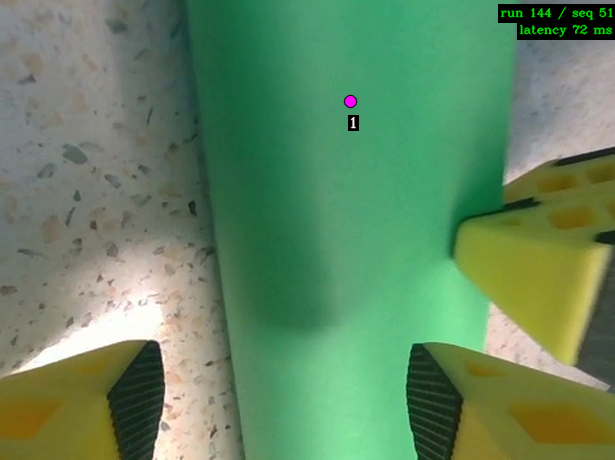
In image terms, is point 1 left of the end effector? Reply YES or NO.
NO.
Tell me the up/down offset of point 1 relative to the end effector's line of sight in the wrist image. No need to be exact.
39 millimeters up.
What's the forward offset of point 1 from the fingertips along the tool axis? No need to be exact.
Roughly 34 millimeters.
